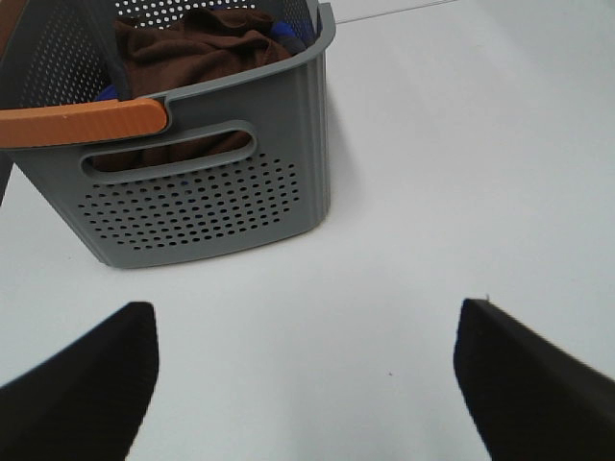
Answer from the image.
[request] Estimate the straight-line distance from the gripper tips to the dark brown towel at <197, 53>.
[a] 86.6 cm
[b] 8.3 cm
[c] 18.1 cm
[d] 39.6 cm
[reply] d
[request] How far must the arm move sideways so the gripper is aligned with the orange handle at <78, 119>?
[a] right by 13.7 cm
[b] left by 13.7 cm
[reply] b
[request] is the gripper right of the grey perforated basket at <203, 202>
[a] No
[b] Yes
[reply] b
[request] The grey perforated basket at <203, 202>: still ahead of the fingertips after they advance 20 cm in the direction they face?
[a] No
[b] Yes
[reply] b
